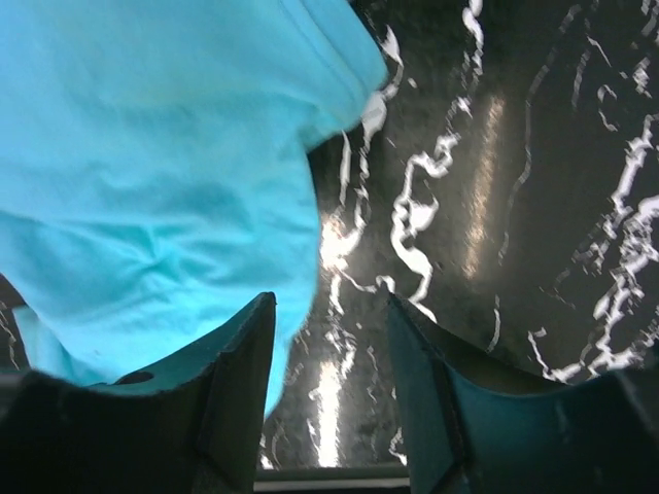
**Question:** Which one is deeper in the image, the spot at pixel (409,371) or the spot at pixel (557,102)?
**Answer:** spot at pixel (557,102)

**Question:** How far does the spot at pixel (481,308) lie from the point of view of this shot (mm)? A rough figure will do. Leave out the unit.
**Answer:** 248

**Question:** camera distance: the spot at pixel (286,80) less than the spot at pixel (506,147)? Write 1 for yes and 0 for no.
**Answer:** 1

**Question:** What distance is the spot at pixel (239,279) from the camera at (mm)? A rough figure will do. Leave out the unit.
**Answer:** 209

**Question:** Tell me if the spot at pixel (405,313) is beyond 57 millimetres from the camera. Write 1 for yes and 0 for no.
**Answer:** 1

